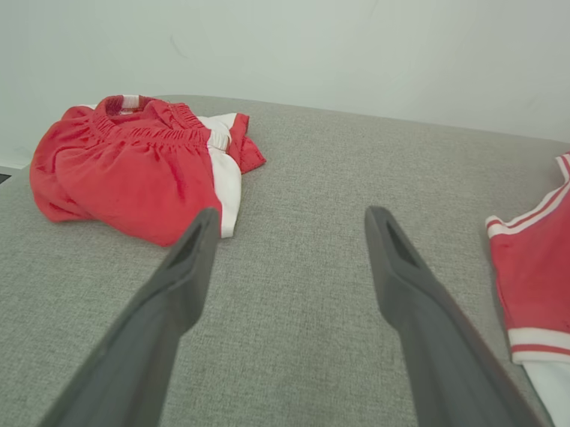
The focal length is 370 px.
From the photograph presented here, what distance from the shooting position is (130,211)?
0.769 ft

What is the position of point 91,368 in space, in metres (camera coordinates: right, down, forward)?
(-0.034, 0.027, 0.063)

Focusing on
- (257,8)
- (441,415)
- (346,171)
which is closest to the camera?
(441,415)

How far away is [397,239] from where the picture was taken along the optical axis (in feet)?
0.312

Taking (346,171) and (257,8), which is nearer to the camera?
(346,171)

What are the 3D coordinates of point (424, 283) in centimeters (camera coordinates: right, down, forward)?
(3.1, 1.6, 8.1)

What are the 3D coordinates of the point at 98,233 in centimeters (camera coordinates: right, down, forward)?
(-13.0, 1.4, 25.2)

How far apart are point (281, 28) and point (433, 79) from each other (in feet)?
0.819

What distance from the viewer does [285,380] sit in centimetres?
17.9

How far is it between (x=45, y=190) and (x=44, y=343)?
117mm

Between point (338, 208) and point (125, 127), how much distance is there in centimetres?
20.1

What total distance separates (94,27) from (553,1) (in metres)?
0.695

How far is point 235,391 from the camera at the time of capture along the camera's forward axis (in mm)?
174

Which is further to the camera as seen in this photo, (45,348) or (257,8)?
(257,8)

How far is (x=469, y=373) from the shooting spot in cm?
6.2

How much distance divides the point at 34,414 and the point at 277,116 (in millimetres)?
345

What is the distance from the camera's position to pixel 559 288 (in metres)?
0.210

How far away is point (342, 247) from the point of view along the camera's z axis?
0.243 m

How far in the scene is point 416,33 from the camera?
528mm

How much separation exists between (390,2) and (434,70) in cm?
12.1

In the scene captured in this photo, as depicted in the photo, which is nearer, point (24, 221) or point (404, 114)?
point (24, 221)

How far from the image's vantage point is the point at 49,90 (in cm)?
66.7

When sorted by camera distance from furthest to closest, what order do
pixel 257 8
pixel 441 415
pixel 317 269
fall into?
pixel 257 8
pixel 317 269
pixel 441 415
